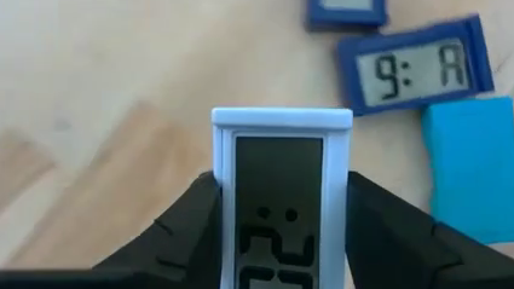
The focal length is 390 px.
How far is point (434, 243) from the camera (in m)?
0.066
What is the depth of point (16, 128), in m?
0.183
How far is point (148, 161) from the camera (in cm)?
18.2
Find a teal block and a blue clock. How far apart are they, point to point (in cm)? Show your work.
Teal block: pixel (468, 127), depth ≈ 16.4 cm
Blue clock: pixel (409, 70), depth ≈ 16.9 cm
Gap across the image ≈ 3.4 cm
Depth gap = 16.9 − 16.4 = 0.5 cm
Straight-line distance = √(gap across the image² + depth gap²) = √(3.4² + 0.5²) = 3.4 cm
